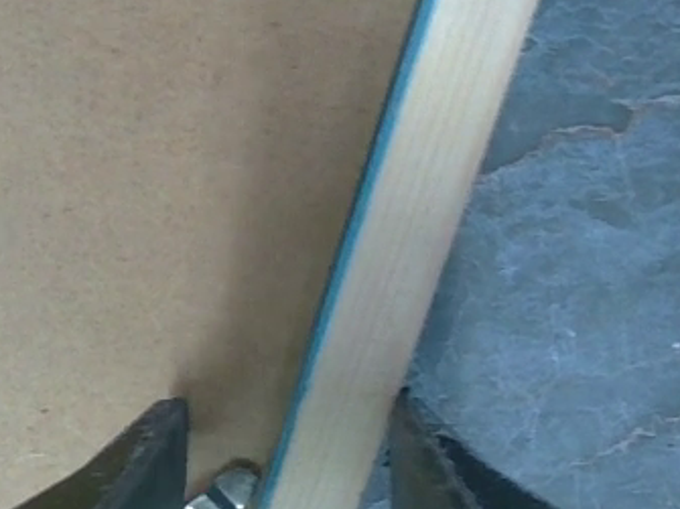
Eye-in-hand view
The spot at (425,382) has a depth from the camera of 163 millimeters.
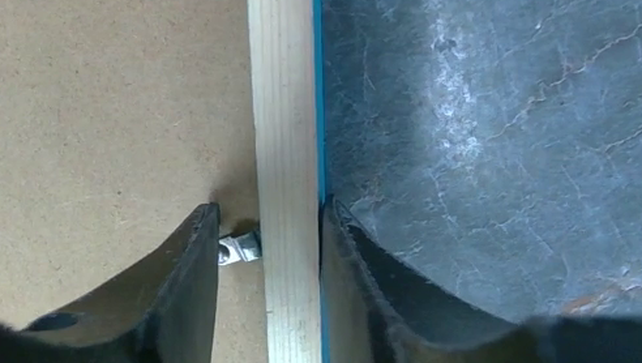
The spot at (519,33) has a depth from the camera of 139 millimeters.
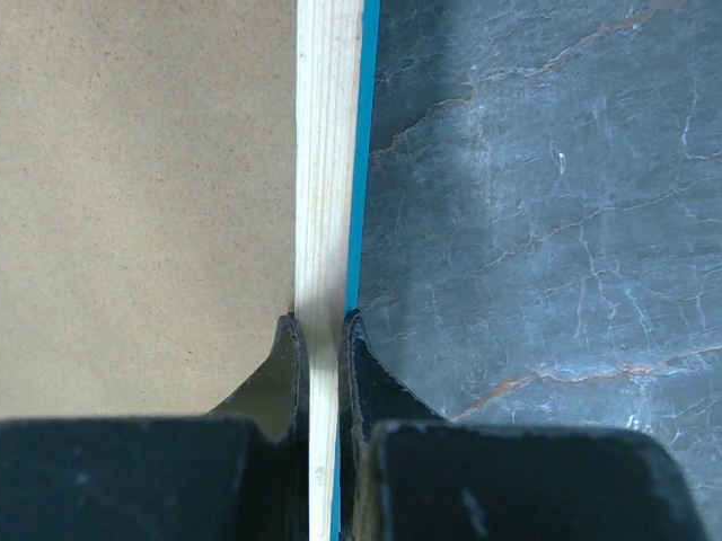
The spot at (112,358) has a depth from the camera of 214 millimeters.
